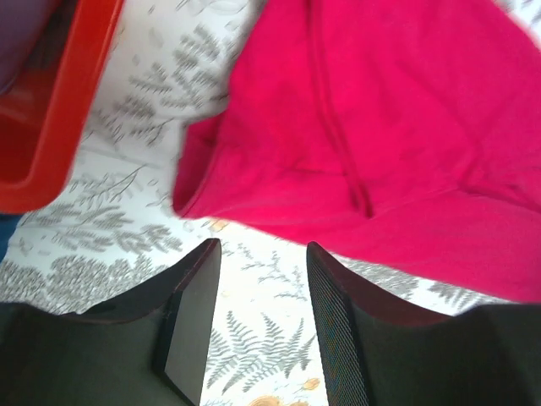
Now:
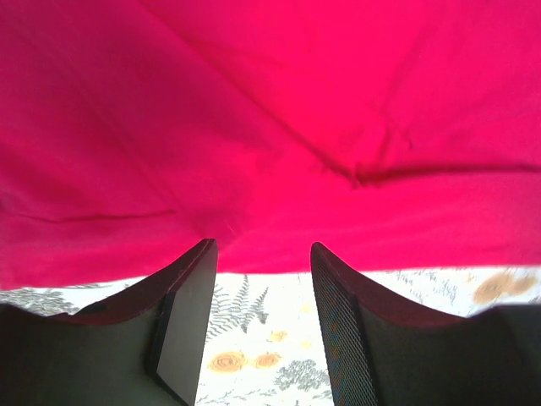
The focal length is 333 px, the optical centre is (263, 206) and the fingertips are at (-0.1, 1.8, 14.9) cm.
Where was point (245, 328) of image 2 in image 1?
[288, 373]
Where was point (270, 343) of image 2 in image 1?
[303, 391]
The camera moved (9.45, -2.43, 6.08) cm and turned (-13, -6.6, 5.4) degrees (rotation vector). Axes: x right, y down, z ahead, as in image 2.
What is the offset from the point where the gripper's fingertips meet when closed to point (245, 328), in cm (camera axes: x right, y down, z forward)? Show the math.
Same point in image 1: (288, 373)
Lens distortion: small
Without the rotation = (288, 373) rotated by (13, 6.6, -5.4) degrees = (335, 284)
Parallax in x = 335 − 245 = 90 px
Pixels from centre = 335 − 263 = 72 px
Depth = (focal length × move right − pixels from centre × move ahead) / parallax = (333 × 9.45 − 72 × 6.08) / 90 = (3146.85 − 437.76) / 90 = 2709.09 / 90 = 30.1 cm
Right of the camera = (x − centre x) × depth / focal length = (245 − 263) × 30.1 / 333 = -1.6 cm
Down from the camera = (y − centre y) × depth / focal length = (328 − 206) × 30.1 / 333 = 11.0 cm
From the fingertips = (right, down, depth) − fingertips = (-1.6, 11.0, 30.1) − (-0.1, 1.8, 14.9) = (-1.5, 9.2, 15.2) cm
Would closing now pinch that exact spot? no
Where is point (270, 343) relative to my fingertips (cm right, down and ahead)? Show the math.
Same point in image 1: (303, 391)
Lens distortion: small
Without the rotation = (303, 391) rotated by (13, 6.6, -5.4) degrees = (350, 299)
Parallax in x = 350 − 270 = 80 px
Pixels from centre = 350 − 263 = 87 px
Depth = (focal length × move right − pixels from centre × move ahead) / parallax = (333 × 9.45 − 87 × 6.08) / 80 = (3146.85 − 528.96) / 80 = 2617.89 / 80 = 32.7 cm
Right of the camera = (x − centre x) × depth / focal length = (270 − 263) × 32.7 / 333 = 0.7 cm
Down from the camera = (y − centre y) × depth / focal length = (343 − 206) × 32.7 / 333 = 13.5 cm
From the fingertips = (right, down, depth) − fingertips = (0.7, 13.5, 32.7) − (-0.1, 1.8, 14.9) = (0.8, 11.7, 17.8) cm
Would closing now pinch that exact spot? no
